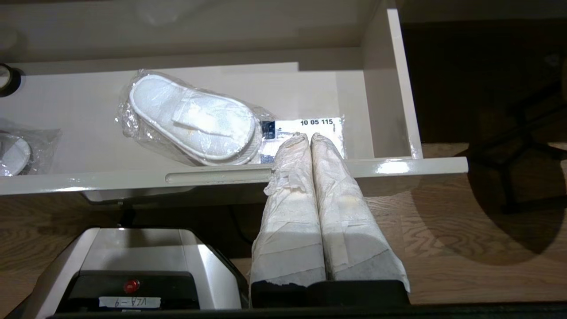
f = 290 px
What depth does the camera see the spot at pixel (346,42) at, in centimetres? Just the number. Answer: 58.4
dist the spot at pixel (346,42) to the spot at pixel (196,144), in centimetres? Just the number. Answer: 36.3
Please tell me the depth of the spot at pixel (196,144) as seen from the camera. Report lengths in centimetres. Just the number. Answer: 49.2
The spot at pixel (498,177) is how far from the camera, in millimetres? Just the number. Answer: 970
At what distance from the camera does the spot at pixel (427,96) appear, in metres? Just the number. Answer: 1.023
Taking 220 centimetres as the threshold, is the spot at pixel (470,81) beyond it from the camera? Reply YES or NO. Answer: NO.
